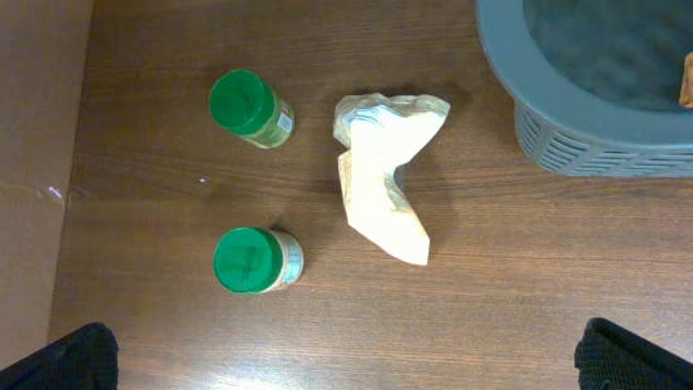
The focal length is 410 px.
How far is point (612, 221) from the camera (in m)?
0.405
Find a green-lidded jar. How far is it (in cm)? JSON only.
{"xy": [251, 110], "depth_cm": 42.5}
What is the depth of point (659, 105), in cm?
39.3
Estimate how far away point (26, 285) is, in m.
0.517
